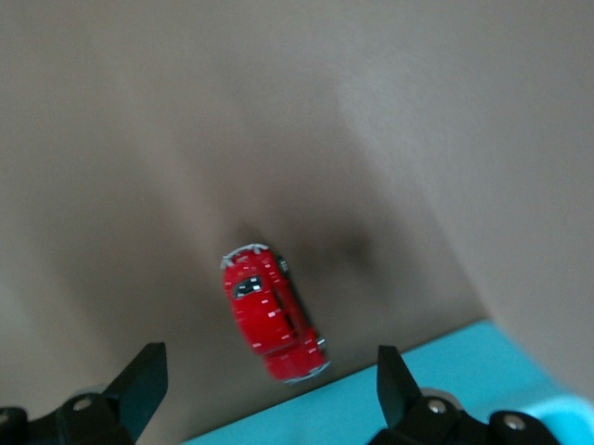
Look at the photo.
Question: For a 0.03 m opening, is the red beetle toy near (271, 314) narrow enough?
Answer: No.

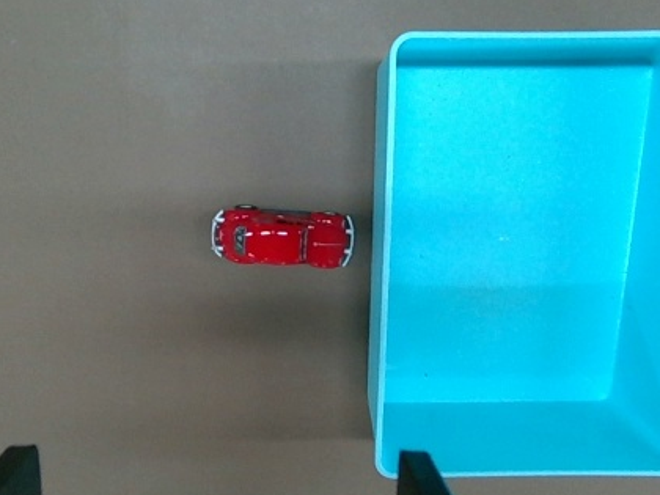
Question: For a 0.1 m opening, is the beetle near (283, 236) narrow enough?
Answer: Yes.

